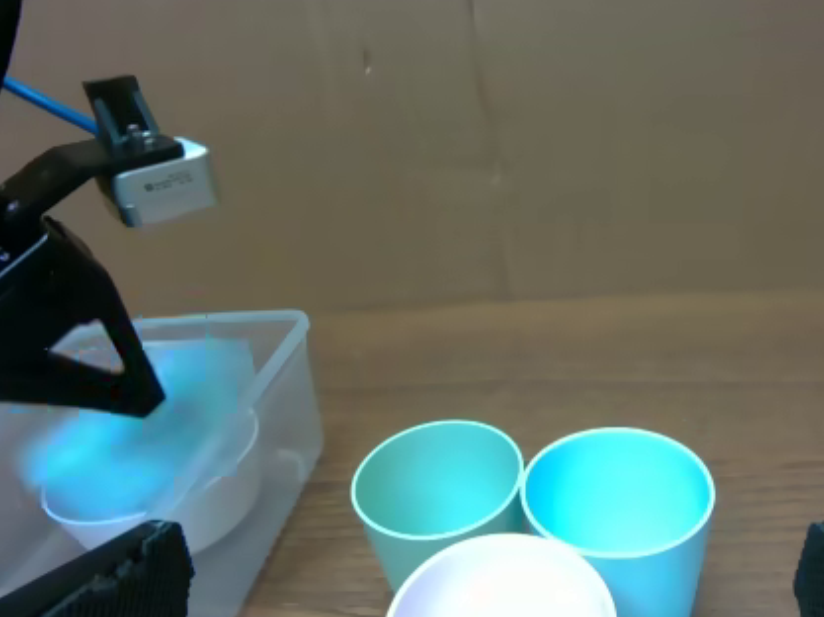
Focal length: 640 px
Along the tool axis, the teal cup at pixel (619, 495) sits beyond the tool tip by 6.5 in.
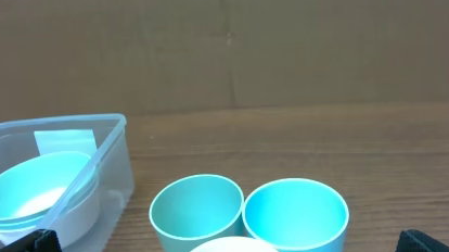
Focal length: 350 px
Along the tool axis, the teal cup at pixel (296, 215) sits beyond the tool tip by 6.5 in.
